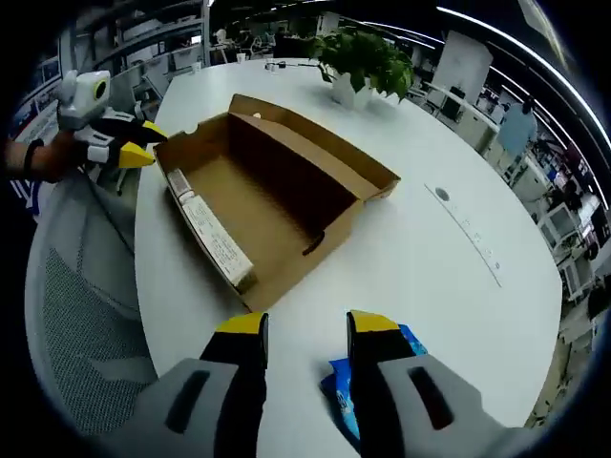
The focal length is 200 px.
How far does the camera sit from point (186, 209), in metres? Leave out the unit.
0.207

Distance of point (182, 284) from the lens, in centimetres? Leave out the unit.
21.8

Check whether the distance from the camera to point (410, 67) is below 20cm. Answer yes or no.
no

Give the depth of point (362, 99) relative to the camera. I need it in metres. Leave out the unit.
0.571

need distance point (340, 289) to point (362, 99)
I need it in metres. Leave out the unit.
0.624

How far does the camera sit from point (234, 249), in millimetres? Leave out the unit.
186

